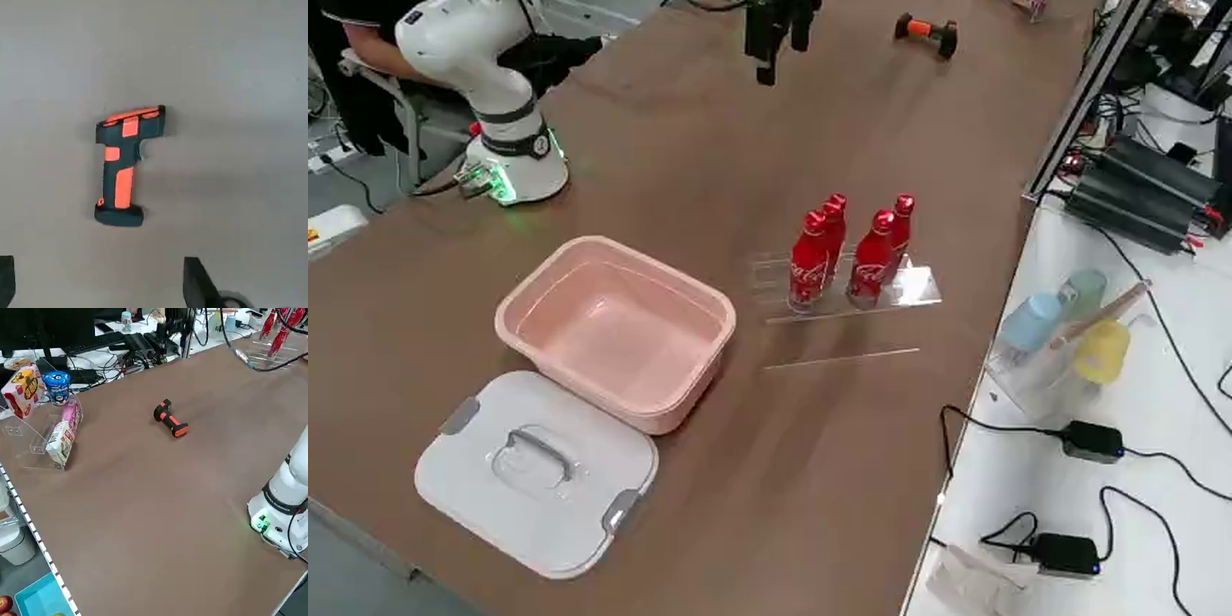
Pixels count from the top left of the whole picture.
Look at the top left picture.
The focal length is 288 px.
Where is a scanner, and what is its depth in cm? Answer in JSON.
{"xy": [122, 164], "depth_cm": 42.8}
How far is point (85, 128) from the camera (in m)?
0.452
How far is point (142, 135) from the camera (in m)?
0.410
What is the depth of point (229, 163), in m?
0.458
